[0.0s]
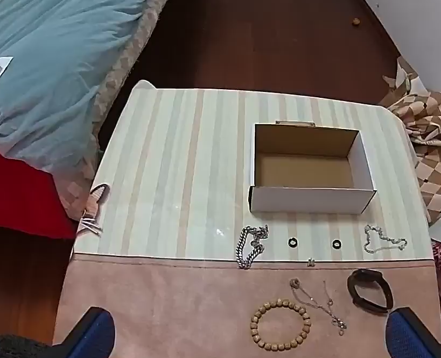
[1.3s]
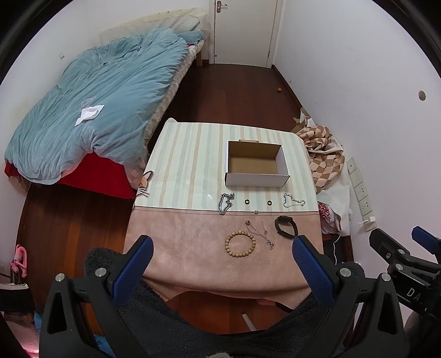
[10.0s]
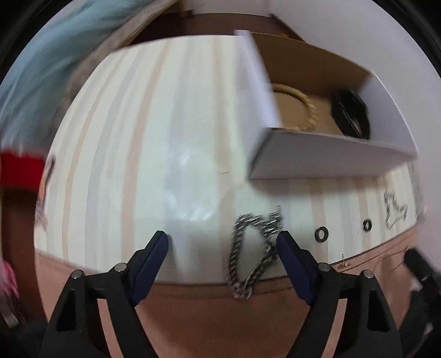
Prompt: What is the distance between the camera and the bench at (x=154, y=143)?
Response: The bench at (x=154, y=143) appears at a camera distance of 14.5 centimetres.

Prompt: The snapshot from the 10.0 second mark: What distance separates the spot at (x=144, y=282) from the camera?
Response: The camera's distance to the spot at (x=144, y=282) comes out to 7.0 centimetres.

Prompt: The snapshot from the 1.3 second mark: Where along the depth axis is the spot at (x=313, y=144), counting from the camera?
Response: The estimated depth of the spot at (x=313, y=144) from the camera is 91.0 centimetres.

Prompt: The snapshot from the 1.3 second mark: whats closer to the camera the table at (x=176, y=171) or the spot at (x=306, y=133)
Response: Weighing the table at (x=176, y=171) against the spot at (x=306, y=133) for camera distance, the nearer is the table at (x=176, y=171).

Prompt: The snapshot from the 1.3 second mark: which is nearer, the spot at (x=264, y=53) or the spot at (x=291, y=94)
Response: Between the spot at (x=264, y=53) and the spot at (x=291, y=94), the one that comes first in depth is the spot at (x=291, y=94).

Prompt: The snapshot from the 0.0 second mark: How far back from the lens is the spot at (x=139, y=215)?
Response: Relative to the camera, the spot at (x=139, y=215) sits at a depth of 51.0 centimetres.

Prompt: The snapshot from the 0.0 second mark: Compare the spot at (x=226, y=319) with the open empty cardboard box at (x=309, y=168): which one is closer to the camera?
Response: Comparing the spot at (x=226, y=319) and the open empty cardboard box at (x=309, y=168), the smaller distance from the camera belongs to the spot at (x=226, y=319).

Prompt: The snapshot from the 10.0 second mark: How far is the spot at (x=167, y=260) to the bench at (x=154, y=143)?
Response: The vector from the spot at (x=167, y=260) to the bench at (x=154, y=143) has a length of 10.3 centimetres.

